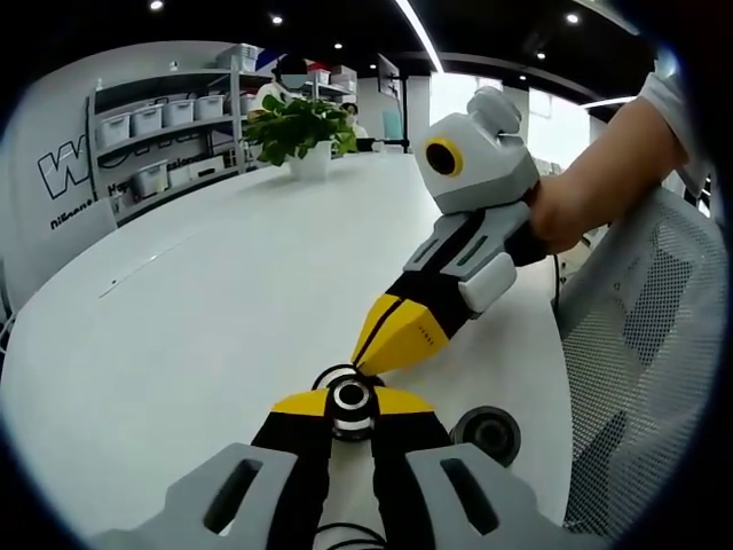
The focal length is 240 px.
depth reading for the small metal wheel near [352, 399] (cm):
12.3
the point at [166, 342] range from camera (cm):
16.7
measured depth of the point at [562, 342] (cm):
18.9
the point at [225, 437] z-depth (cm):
10.9
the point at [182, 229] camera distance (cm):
42.1
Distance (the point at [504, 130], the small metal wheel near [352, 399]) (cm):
18.5
